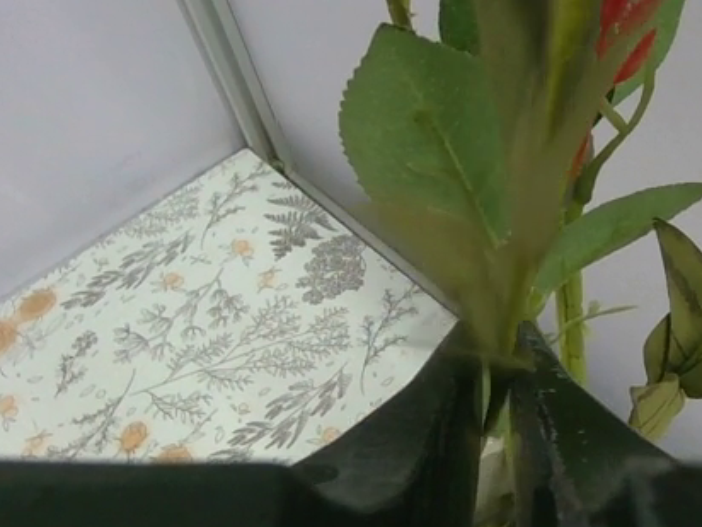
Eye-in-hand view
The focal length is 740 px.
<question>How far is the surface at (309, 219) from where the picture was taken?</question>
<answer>Roughly 619 millimeters</answer>
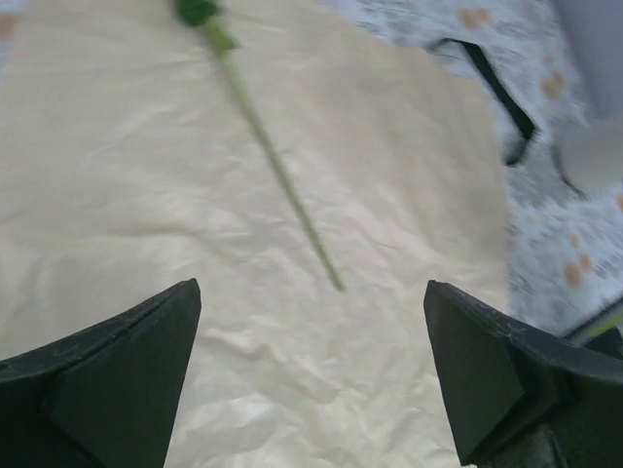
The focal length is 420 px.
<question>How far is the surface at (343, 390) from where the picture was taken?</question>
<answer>Roughly 392 millimeters</answer>
